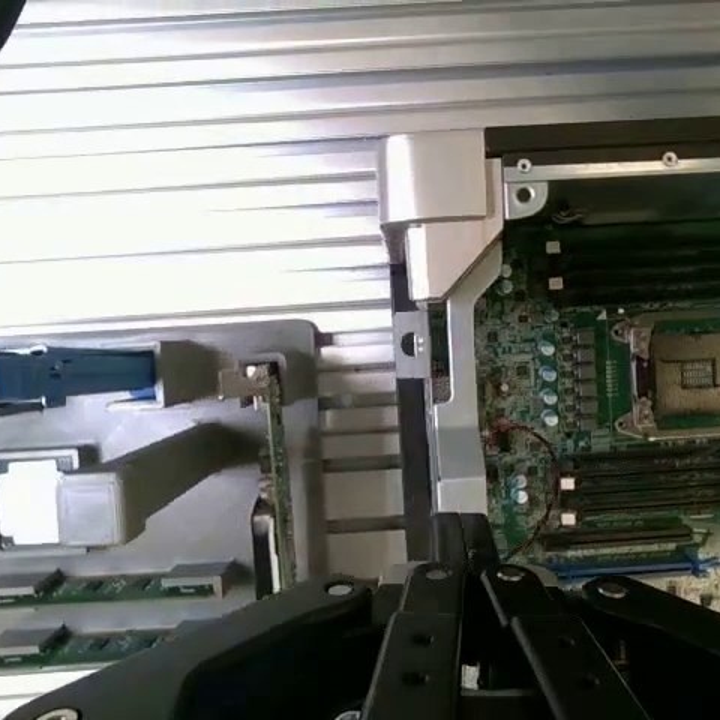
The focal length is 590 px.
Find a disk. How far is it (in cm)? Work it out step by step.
Position in the image: (69, 374)
Opposite edges: (66, 347), (66, 398)
Apparent size = 398 - 347 = 51 px
Real size ≈ 2.2 cm
Distance from the camera = focal length × real size / apparent size = 590 × 2.2 / 51 = 25.5 cm
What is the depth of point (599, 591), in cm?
10.5
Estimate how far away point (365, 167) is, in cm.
36.7
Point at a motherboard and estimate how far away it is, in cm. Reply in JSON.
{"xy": [686, 374], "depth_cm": 35.5}
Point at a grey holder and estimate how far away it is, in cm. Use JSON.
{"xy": [176, 465], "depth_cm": 29.3}
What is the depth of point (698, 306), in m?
0.35
